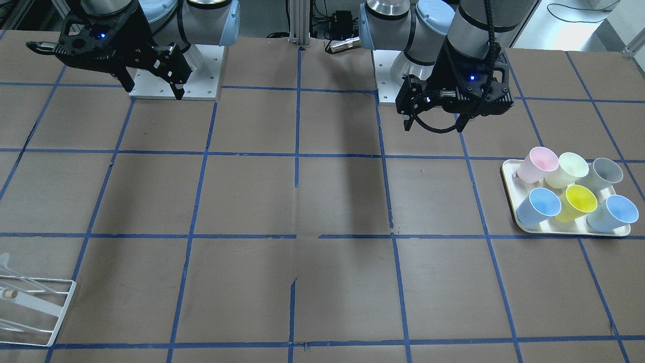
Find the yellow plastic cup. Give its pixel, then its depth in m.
(577, 200), 0.891 m
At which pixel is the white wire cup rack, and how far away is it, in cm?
(32, 311), 73.7 cm
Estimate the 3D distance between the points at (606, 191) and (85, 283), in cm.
130.7
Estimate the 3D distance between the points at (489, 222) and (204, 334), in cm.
72.5
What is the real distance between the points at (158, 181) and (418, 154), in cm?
70.4
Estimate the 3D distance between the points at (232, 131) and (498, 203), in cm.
75.0
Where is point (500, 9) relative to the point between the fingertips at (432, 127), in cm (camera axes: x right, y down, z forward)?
0.7, -9.3, -22.4
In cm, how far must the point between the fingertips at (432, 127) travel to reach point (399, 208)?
33.2
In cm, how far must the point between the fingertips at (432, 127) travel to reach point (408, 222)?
33.4
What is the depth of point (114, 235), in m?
0.83
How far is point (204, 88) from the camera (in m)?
1.06
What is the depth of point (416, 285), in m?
0.81
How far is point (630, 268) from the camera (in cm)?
85.0
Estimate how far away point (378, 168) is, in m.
0.96
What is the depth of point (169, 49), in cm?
52.2
